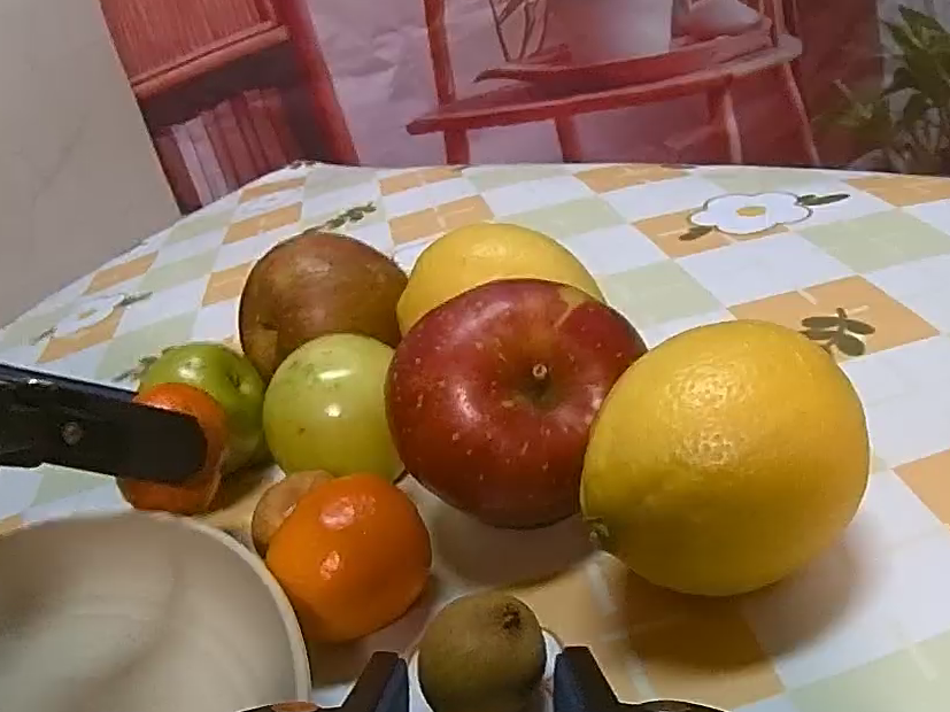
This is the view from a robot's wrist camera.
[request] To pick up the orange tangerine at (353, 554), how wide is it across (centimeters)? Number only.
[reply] 3.5
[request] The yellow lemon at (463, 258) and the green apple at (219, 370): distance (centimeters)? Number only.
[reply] 8.6
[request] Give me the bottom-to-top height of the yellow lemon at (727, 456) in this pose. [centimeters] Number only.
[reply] 5.2
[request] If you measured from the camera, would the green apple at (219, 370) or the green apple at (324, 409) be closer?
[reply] green apple at (324, 409)
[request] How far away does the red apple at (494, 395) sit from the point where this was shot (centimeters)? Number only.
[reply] 19.6
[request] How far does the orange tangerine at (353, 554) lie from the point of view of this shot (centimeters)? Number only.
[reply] 18.7
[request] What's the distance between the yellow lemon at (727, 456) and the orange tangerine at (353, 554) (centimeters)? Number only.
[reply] 8.3
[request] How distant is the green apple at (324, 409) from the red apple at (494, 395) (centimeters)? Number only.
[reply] 5.9
